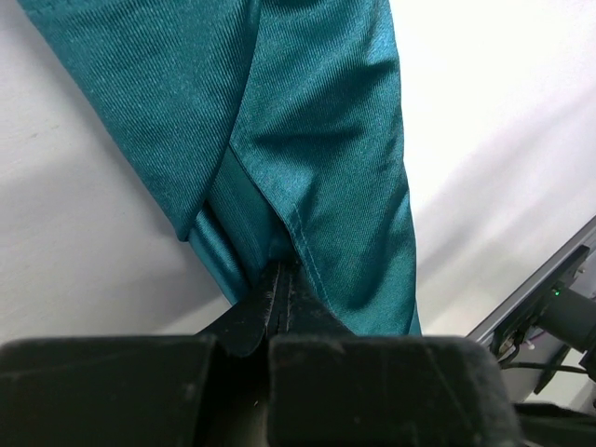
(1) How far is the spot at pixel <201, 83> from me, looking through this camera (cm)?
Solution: Estimated at 8.9 cm.
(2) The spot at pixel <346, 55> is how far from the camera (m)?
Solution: Around 0.113 m.
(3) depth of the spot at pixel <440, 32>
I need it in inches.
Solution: That's 5.8 in.
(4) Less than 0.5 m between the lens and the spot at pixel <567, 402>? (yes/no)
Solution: No
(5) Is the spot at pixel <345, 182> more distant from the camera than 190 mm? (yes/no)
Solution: No
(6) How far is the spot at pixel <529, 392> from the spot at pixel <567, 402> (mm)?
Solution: That's roughly 163 mm.
